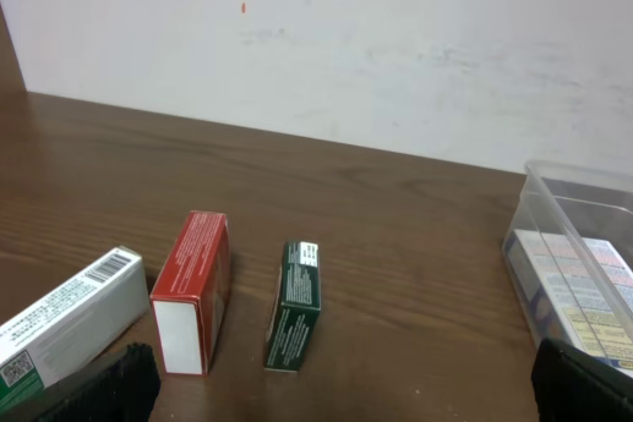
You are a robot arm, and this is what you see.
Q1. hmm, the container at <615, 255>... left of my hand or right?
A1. From what I can see, right.

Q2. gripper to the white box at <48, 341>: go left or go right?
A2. For the white box at <48, 341>, it's left.

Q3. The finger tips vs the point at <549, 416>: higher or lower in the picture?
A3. In the picture, the finger tips appear higher than the point at <549, 416>.

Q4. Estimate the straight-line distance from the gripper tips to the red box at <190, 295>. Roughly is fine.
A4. It's 6 in.

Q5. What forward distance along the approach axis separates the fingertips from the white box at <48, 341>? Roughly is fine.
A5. It's 4 in.

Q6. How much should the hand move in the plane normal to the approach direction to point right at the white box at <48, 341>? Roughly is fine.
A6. The sideways and vertical offset from the gripper's axis to the white box at <48, 341> is 6 in left and 3 in down.

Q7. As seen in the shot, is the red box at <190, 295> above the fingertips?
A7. Yes.

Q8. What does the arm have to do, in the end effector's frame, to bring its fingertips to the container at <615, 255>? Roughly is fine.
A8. It's 11 in right, 5 in down and 10 in forward.

